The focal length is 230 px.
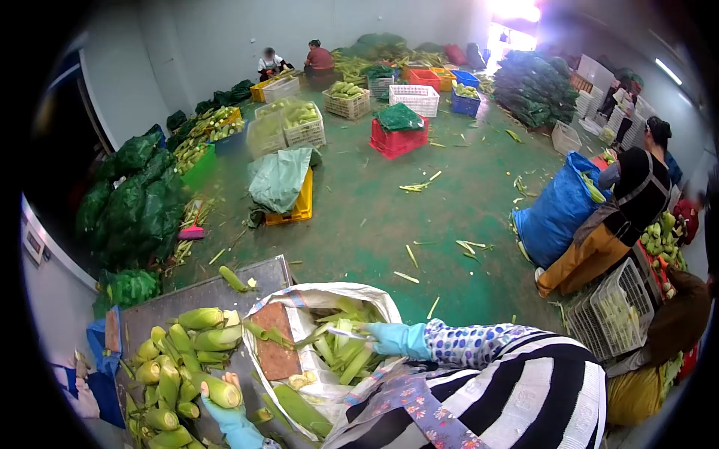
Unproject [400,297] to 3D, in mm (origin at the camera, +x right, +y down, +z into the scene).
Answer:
(188, 502, 1508)

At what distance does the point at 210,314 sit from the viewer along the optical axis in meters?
0.580

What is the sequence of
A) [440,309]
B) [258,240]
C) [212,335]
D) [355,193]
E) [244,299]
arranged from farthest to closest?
[355,193], [258,240], [440,309], [244,299], [212,335]

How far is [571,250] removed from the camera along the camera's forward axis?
1119 millimetres

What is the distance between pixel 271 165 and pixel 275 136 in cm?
78.0

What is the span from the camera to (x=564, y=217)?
1.149 m

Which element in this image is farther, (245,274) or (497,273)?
(497,273)

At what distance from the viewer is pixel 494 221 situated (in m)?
1.845

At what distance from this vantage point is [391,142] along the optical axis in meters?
2.231

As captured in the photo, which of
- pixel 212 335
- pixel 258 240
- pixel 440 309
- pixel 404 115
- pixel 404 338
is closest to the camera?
pixel 404 338

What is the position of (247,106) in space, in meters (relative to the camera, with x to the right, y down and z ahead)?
(-3.006, -2.830, 4.418)

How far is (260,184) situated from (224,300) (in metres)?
1.265

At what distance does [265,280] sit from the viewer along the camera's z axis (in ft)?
2.375

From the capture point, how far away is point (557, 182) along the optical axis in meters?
1.290

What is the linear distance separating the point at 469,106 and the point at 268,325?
12.261 feet

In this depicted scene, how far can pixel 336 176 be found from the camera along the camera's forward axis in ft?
7.316

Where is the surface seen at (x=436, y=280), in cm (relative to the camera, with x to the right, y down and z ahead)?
(44.5, 39.2, 154.1)

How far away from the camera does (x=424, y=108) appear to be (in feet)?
9.805

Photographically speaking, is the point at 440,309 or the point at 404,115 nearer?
the point at 440,309

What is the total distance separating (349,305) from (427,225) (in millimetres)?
1166

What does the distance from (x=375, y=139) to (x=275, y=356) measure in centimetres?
229.0

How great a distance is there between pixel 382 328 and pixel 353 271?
3.542ft

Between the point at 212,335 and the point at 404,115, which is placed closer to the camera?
the point at 212,335
